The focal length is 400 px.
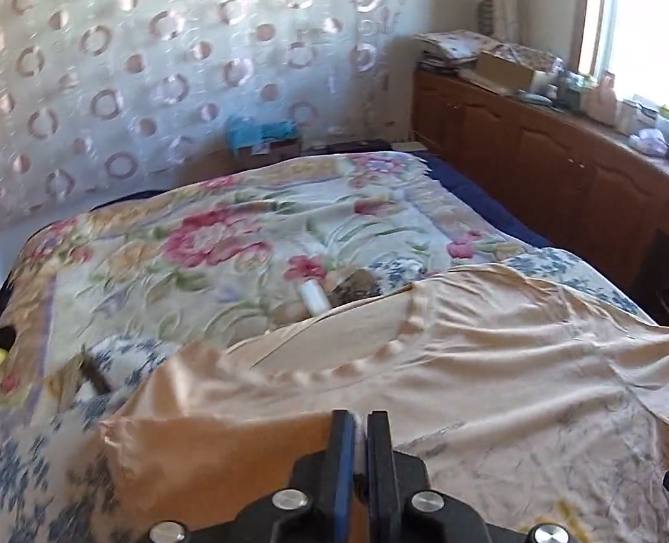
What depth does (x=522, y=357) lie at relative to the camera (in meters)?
0.298

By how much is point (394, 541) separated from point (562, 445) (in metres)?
0.244

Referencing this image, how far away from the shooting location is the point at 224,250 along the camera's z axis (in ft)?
3.027

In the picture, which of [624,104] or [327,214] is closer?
[327,214]

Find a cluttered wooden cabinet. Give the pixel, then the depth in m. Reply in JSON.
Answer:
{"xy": [565, 152], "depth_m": 1.267}

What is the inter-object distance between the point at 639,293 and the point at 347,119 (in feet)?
5.094

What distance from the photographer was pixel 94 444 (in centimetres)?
24.2

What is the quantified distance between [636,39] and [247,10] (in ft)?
5.639

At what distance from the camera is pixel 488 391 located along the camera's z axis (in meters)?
0.275

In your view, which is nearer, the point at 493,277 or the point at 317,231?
the point at 493,277

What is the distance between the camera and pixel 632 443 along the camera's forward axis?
224 millimetres

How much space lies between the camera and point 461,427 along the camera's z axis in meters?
0.252

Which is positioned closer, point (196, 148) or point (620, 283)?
point (620, 283)

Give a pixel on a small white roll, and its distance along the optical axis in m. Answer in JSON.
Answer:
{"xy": [316, 297], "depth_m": 0.756}

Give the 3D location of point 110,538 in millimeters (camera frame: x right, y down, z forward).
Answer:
(-154, 167, 186)

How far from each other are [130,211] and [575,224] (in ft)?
5.047

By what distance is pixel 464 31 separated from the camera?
5.932ft

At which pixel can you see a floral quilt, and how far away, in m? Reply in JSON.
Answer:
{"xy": [219, 241], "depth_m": 0.956}

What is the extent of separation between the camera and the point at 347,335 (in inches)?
12.85

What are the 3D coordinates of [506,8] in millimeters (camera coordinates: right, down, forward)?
(801, -1350, 1517)
